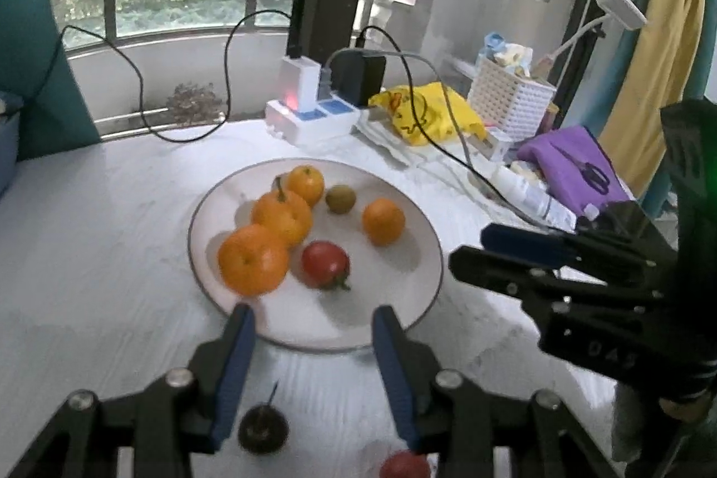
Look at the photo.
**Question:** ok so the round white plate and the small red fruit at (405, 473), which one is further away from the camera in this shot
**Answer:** The round white plate.

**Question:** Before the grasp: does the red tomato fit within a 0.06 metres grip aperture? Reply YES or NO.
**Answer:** YES.

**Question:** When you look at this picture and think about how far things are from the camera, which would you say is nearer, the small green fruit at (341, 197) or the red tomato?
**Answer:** The red tomato.

